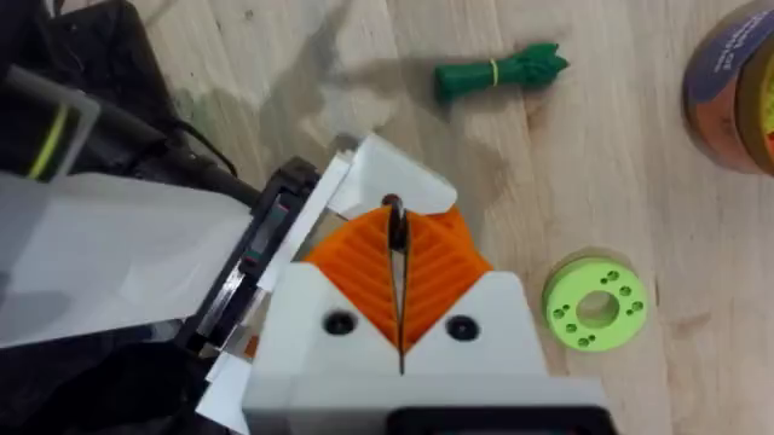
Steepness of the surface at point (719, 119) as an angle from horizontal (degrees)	82 deg
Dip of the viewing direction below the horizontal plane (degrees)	73 deg
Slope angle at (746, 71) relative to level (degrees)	89 deg
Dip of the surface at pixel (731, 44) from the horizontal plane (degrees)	82 deg
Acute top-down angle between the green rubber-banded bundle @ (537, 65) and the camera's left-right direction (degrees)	13 deg
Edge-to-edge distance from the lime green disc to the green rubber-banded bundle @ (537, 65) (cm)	15.3 centimeters
